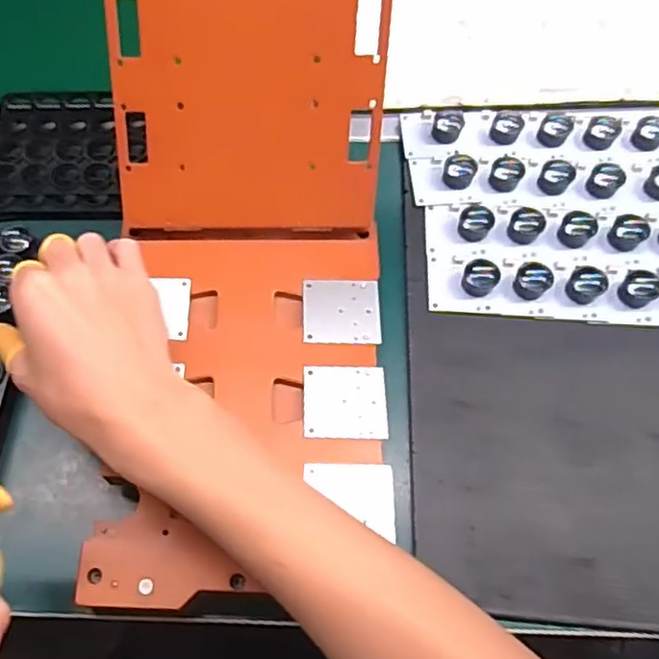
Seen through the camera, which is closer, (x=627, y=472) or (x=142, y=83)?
(x=142, y=83)

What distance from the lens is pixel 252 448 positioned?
0.295m

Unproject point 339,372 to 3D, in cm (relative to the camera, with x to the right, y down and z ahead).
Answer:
(0.1, 2.7, 38.6)

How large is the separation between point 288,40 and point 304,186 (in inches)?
3.24

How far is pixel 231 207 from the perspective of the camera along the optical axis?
0.409 metres

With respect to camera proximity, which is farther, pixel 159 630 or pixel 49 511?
pixel 159 630

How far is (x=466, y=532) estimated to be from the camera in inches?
15.19

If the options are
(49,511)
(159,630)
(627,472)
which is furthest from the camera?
(159,630)

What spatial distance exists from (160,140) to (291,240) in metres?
0.105

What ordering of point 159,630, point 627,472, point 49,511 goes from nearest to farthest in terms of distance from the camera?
point 49,511
point 627,472
point 159,630

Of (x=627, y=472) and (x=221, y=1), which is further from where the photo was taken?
(x=627, y=472)

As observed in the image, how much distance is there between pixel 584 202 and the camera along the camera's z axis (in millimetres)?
493

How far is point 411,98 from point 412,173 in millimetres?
72

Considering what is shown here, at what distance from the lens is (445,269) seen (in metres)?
0.459

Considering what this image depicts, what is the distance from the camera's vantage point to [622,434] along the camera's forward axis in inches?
16.56

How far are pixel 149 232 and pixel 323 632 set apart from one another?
26.9 centimetres

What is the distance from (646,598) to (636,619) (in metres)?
0.013

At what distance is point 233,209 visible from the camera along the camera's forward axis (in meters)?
0.409

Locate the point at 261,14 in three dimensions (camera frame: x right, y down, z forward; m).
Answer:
(-0.043, -0.176, 0.366)

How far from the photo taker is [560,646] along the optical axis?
80.8cm

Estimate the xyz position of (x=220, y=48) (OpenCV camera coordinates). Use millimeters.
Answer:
(-67, -161, 371)

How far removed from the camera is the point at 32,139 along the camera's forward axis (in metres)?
0.465

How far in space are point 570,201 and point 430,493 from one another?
23.7 centimetres
